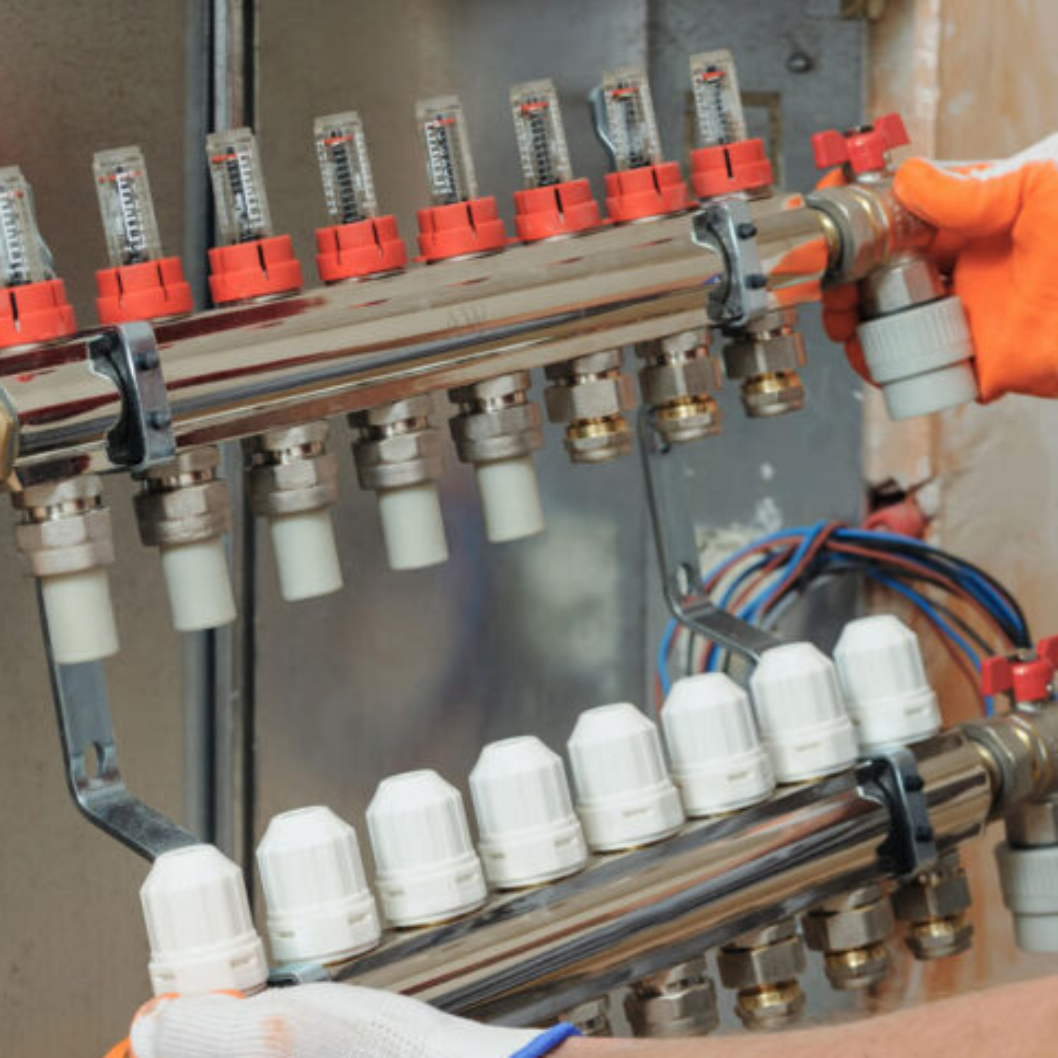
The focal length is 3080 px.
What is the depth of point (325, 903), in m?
1.122
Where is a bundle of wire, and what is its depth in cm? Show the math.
Location: (872, 559)
Endpoints: (706, 590), (1017, 603)
Span in the image = √((1017 − 706)² + (603 − 590)²) = 311 px
Actual span ≈ 15.5 cm
Depth = focal length × actual span / span in the image = 3080 × 15.5 / 311 = 153.5 cm
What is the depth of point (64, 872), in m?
1.306
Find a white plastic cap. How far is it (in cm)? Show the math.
Location: (200, 925)
Endpoints: (178, 848), (217, 989)
Span in the image = √((217 − 178)² + (989 − 848)²) = 146 px
Actual span ≈ 5.2 cm
Depth = focal length × actual span / span in the image = 3080 × 5.2 / 146 = 109.7 cm
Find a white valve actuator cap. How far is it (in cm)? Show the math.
Location: (524, 813)
Endpoints: (509, 739), (539, 883)
Span in the image = √((539 − 509)² + (883 − 739)²) = 147 px
Actual span ≈ 5.7 cm
Depth = focal length × actual span / span in the image = 3080 × 5.7 / 147 = 119.4 cm
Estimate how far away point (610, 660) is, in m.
1.582
